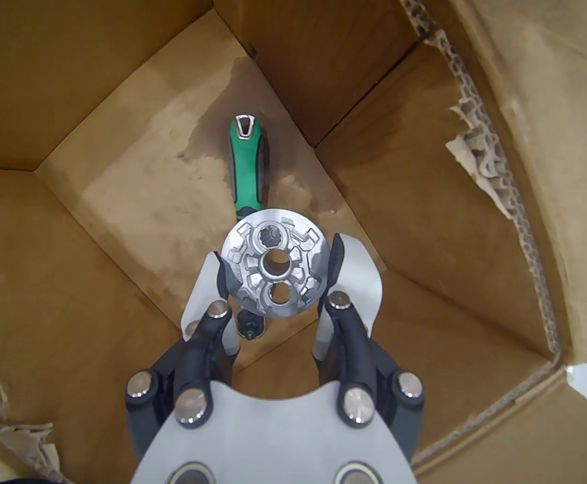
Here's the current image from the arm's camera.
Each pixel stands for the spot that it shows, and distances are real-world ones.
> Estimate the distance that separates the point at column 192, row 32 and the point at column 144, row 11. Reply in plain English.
I get 4.9 centimetres.
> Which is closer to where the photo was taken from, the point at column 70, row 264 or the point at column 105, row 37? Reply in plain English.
The point at column 105, row 37.
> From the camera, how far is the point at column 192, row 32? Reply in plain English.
I'd say 17.7 centimetres.
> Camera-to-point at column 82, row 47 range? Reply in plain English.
Looks like 12.6 centimetres.
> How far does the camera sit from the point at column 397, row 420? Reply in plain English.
6.1 centimetres, roughly.
